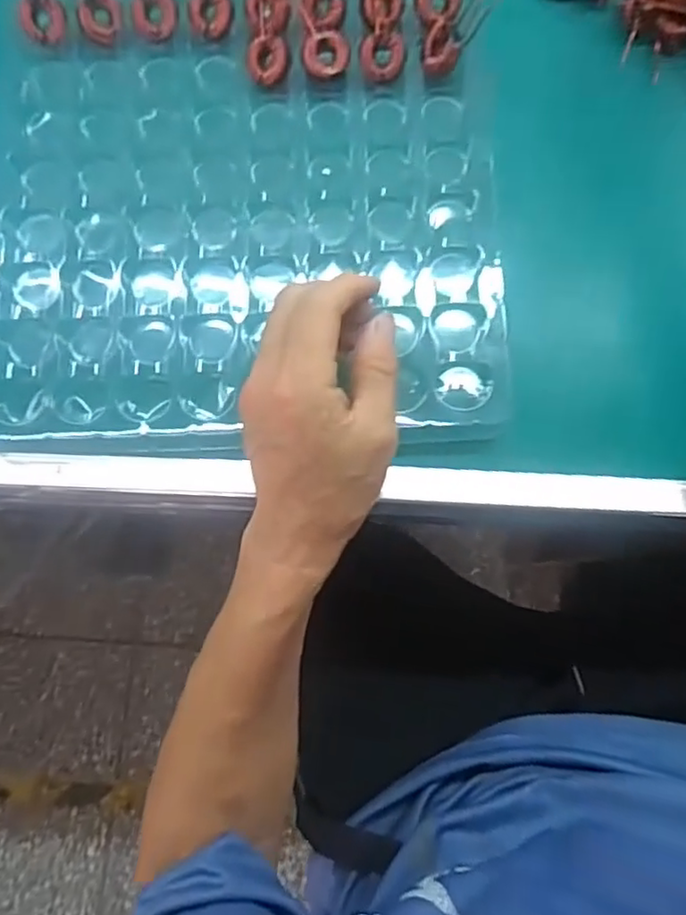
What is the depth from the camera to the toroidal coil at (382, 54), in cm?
38.4
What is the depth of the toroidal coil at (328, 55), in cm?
37.9
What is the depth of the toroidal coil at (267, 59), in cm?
38.0
